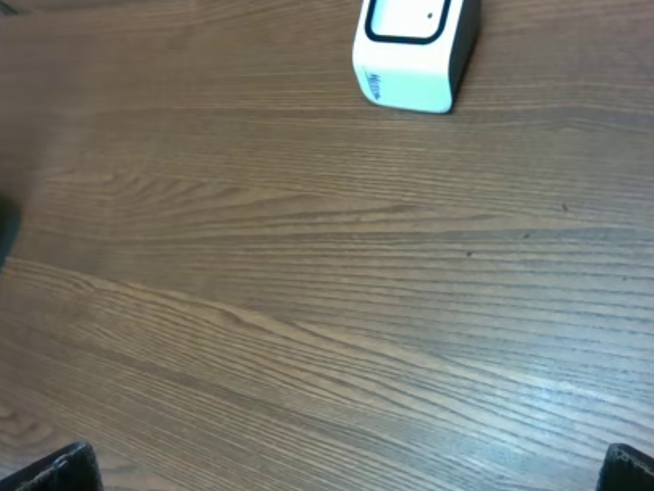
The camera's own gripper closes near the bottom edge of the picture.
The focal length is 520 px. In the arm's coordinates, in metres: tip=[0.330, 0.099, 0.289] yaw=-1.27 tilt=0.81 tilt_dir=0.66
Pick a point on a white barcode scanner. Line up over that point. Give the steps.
White barcode scanner: pixel (416, 37)
Where the gripper would land: (496, 458)
Gap right in the picture ~ -0.031 m
Gap up in the picture ~ 0.324 m
Picture right, in the arm's axes = (cos(yaw), sin(yaw)) = (cos(-1.27), sin(-1.27)) = (0.296, -0.955)
Picture up, in the arm's axes = (-sin(yaw), cos(yaw)) = (0.955, 0.296)
Move = gap right * picture right + gap up * picture up = -0.031 * (0.296, -0.955) + 0.324 * (0.955, 0.296) = (0.300, 0.126) m
New position = tip + move = (0.330, 0.099) + (0.300, 0.126) = (0.630, 0.225) m
Length of the move = sqrt(0.300**2 + 0.126**2) = 0.325 m
Already lined up (within 0.02 m)? 0.325 >= 0.02, so no
